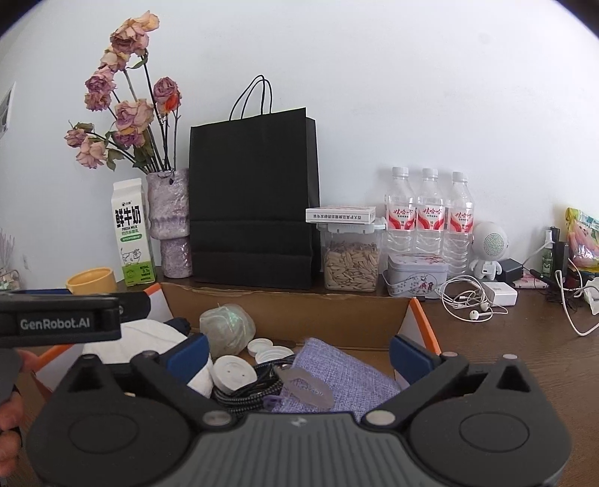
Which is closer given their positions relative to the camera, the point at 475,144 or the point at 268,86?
the point at 475,144

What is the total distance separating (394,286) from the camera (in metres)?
0.457

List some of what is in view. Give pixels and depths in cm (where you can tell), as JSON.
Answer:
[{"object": "lilac fabric pouch", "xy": [337, 375], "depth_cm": 19.7}, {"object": "seed jar", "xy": [350, 262], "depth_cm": 48.2}, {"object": "white disc", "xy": [232, 373], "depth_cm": 23.0}, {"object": "tin", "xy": [416, 275], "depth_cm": 44.7}, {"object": "braided cable", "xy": [247, 393]}]

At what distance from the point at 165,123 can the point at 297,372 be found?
20.62 inches

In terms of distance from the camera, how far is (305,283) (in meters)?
0.515

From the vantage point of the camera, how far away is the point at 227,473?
0.038 metres

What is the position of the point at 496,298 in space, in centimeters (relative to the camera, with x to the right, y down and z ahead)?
(33.7, 4.7, 39.1)

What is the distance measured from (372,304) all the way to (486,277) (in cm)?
37.6

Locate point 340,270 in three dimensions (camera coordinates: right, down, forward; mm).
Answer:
(71, 0, 491)

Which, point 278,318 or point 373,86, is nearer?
point 278,318

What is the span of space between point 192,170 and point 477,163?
23.65 inches

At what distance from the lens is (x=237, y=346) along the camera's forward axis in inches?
11.62

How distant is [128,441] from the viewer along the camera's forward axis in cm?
4.1

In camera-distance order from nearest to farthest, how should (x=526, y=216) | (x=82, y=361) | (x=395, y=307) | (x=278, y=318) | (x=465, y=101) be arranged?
1. (x=82, y=361)
2. (x=395, y=307)
3. (x=278, y=318)
4. (x=465, y=101)
5. (x=526, y=216)

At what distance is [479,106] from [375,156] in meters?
0.280

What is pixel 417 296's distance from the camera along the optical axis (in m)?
0.452

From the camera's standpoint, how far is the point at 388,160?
52.5 centimetres

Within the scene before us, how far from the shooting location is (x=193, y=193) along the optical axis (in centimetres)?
52.4
